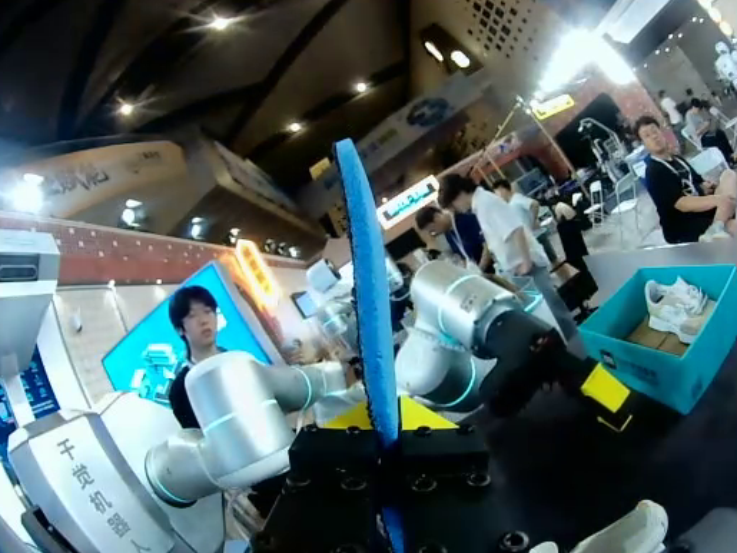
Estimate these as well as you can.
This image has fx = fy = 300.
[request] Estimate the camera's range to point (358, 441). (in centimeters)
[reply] around 7.7 cm
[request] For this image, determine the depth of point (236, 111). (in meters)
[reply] around 4.188 m
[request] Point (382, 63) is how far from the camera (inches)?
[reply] around 200.8 in
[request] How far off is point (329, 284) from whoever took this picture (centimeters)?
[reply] around 214.2 cm
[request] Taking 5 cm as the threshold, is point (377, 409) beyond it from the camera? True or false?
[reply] true
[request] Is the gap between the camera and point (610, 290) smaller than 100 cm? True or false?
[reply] false
